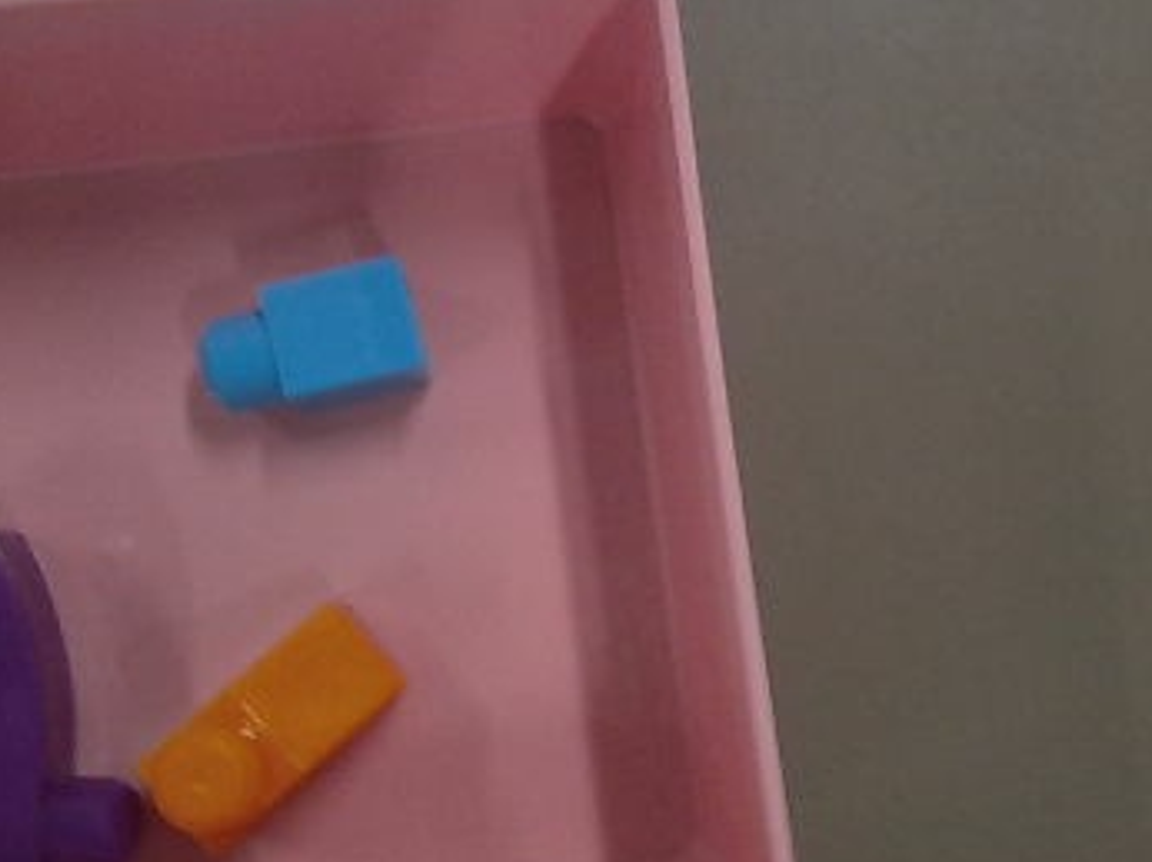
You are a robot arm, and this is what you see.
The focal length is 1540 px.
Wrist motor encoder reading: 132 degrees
Wider than 10mm? I mean the orange block at pixel (278, 720). Reply YES or NO. YES
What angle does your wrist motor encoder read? 132 degrees
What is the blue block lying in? The blue block is lying in a pink tray.
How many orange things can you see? There is one orange thing.
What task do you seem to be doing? Sorting or picking up toy blocks
